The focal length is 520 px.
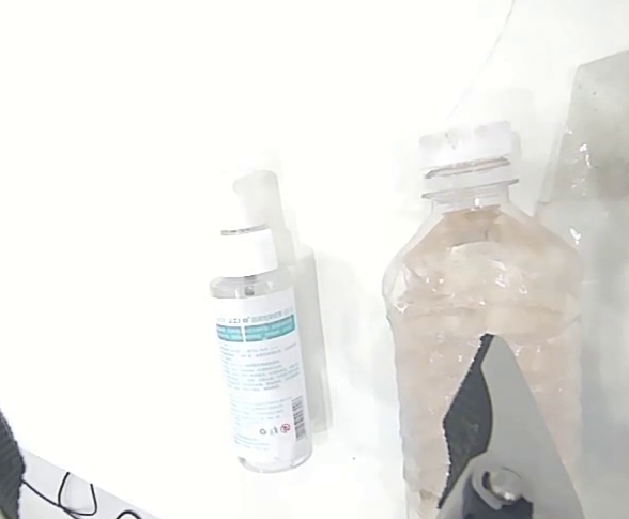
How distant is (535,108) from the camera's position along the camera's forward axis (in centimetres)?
21.4

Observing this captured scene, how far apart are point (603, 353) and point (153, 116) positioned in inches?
9.00

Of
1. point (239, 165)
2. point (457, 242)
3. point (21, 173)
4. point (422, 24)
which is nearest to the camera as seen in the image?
point (457, 242)

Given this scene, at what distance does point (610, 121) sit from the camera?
0.683ft

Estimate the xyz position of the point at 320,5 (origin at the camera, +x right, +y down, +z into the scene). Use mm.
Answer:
(2, -105, 227)

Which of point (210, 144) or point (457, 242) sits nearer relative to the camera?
point (457, 242)

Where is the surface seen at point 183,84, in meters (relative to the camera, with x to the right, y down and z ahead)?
(-0.063, -0.085, 0.249)

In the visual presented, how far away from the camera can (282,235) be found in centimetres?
24.9

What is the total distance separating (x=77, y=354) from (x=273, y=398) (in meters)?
0.147

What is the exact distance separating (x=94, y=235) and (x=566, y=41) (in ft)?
0.772

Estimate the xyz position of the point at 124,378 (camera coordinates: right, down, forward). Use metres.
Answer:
(-0.114, 0.072, 0.293)

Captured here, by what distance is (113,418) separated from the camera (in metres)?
0.302

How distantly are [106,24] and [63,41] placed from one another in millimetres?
29

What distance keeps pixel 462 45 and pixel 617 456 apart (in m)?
0.181

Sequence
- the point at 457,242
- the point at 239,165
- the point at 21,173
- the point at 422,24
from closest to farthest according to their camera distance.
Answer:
1. the point at 457,242
2. the point at 422,24
3. the point at 239,165
4. the point at 21,173

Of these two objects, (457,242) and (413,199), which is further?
(413,199)

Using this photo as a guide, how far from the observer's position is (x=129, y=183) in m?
0.267

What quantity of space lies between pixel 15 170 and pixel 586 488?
34.0cm

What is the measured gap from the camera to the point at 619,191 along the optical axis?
0.694 ft

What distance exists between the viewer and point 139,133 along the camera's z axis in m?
0.260

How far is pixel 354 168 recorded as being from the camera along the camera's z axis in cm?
23.6

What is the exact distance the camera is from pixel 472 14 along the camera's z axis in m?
0.213

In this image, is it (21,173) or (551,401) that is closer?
(551,401)
